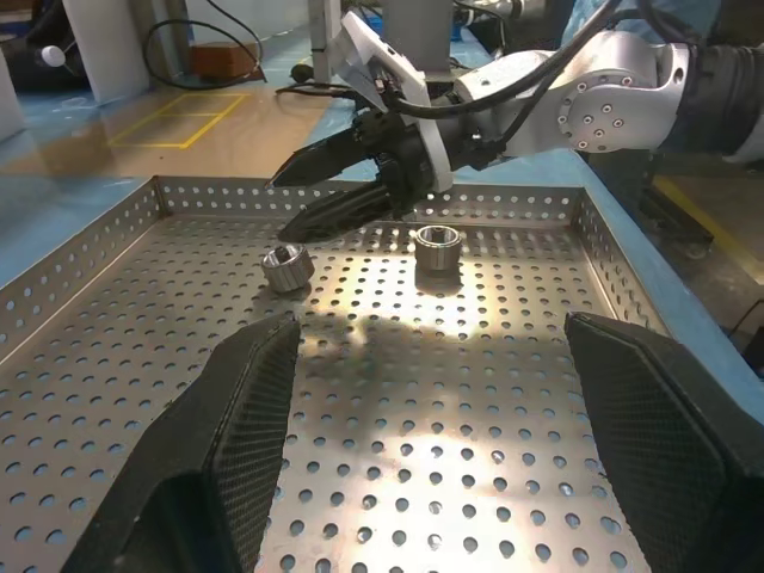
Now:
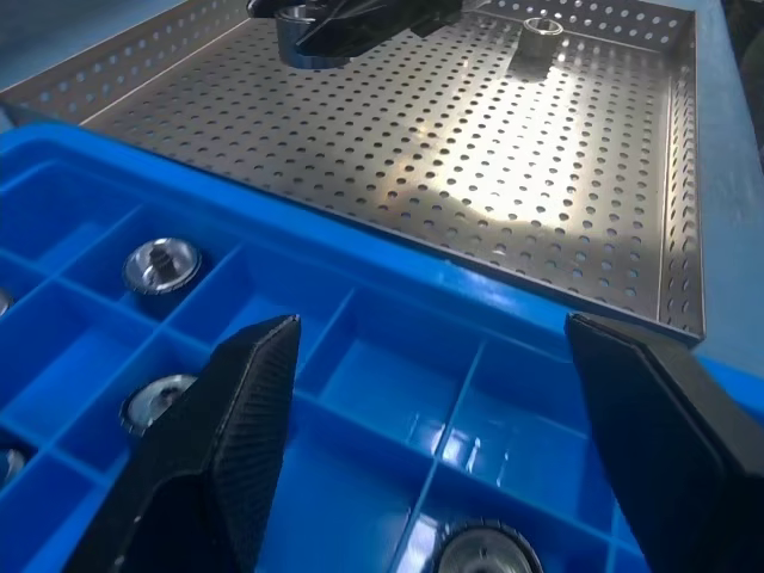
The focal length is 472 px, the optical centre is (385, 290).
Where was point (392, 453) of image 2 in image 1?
out of view
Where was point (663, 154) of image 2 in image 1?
hidden
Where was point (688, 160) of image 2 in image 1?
hidden
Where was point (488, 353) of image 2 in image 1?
out of view
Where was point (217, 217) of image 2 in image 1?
out of view
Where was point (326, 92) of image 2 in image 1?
hidden
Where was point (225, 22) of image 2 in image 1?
[32, 317]
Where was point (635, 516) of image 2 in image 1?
on the gripper
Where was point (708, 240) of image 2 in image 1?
out of view
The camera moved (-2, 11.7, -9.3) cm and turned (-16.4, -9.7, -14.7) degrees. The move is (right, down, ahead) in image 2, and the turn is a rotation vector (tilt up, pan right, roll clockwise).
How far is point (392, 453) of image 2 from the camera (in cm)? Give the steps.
Same point in image 1: out of view, so can't triangulate
Depth ≈ 16.2 cm
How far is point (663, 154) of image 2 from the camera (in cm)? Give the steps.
Same point in image 1: hidden, so can't triangulate
Depth ≈ 33.5 cm
